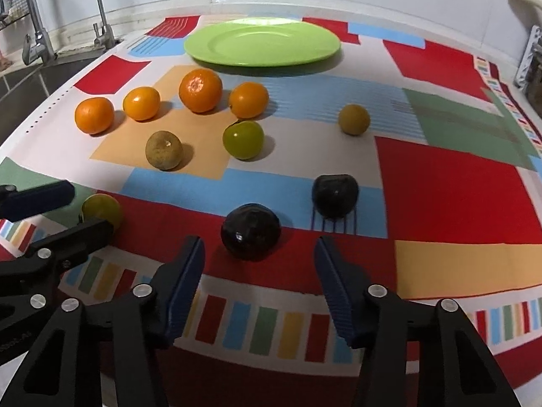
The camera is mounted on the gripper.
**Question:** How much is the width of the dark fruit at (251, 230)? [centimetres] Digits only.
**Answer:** 2.9

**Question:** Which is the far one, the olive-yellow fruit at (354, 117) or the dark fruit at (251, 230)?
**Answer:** olive-yellow fruit

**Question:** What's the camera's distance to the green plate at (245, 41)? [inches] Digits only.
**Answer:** 13.8

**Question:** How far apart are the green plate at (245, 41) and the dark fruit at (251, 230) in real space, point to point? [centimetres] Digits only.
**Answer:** 31.7

